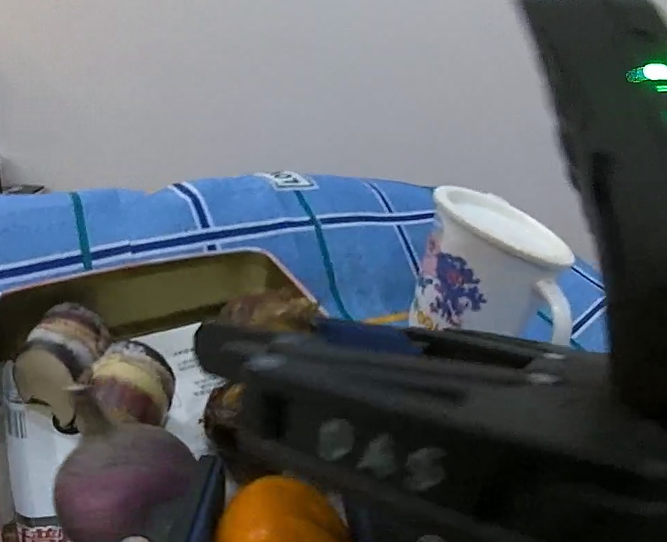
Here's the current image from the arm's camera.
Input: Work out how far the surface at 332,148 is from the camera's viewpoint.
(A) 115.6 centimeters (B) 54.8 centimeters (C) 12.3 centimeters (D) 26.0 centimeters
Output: A
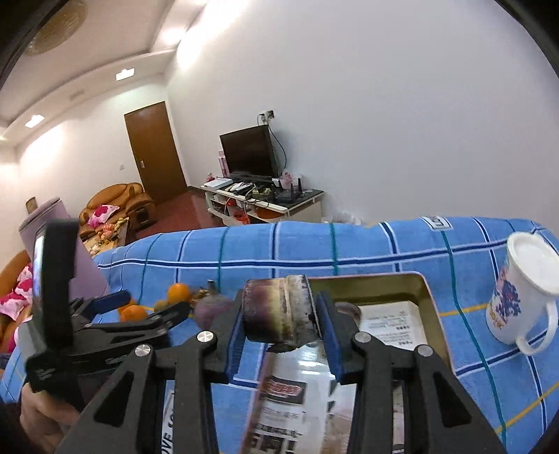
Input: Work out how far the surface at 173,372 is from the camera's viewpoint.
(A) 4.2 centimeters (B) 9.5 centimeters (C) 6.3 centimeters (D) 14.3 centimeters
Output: C
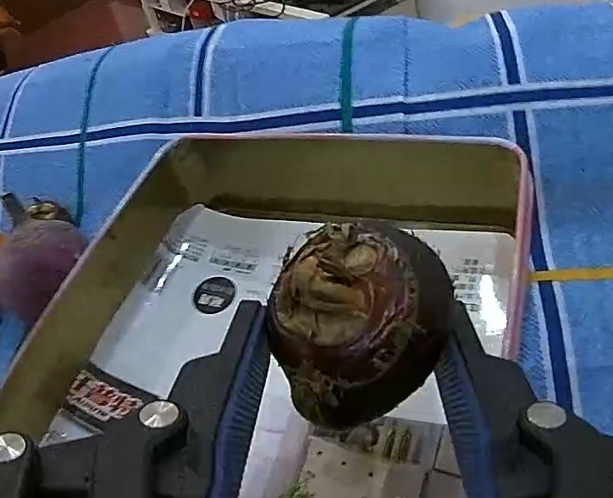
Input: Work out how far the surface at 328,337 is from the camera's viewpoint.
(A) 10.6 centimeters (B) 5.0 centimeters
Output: A
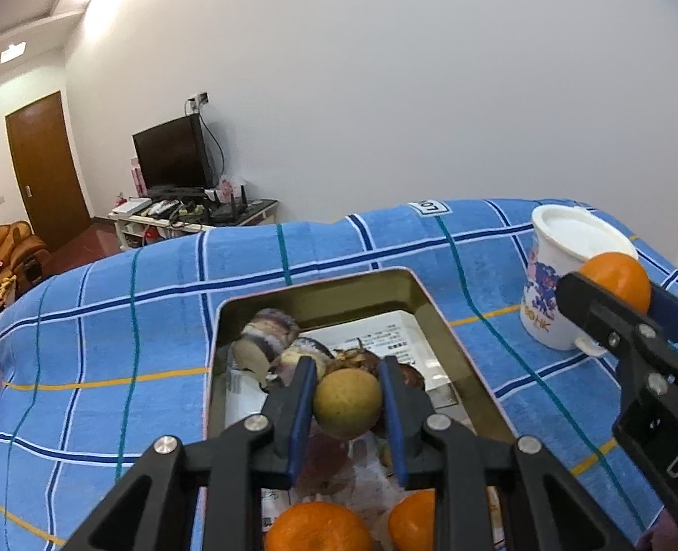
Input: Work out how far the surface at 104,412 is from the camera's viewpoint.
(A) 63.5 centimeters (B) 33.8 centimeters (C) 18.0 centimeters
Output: C
